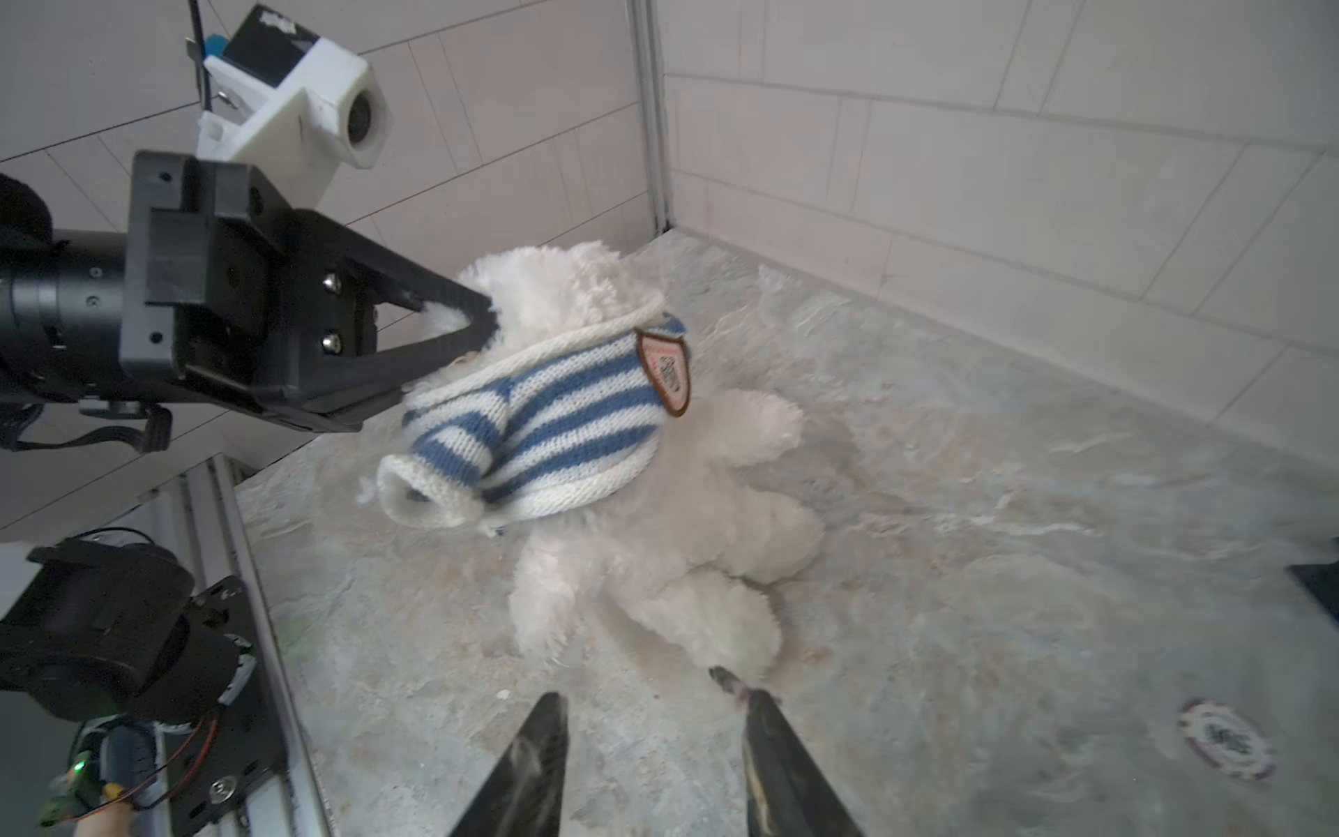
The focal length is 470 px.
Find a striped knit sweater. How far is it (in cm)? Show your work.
Location: (532, 437)
Edges: (379, 493), (654, 389)
Size in the image = sqrt((654 - 379)**2 + (493 - 389)**2) = 294 px
True size ~ 10.5 cm
Depth = focal length * true size / size in the image = 470 * 10.5 / 294 = 16.8 cm
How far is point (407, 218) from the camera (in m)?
0.599
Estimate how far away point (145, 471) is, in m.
0.543
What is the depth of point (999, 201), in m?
0.473
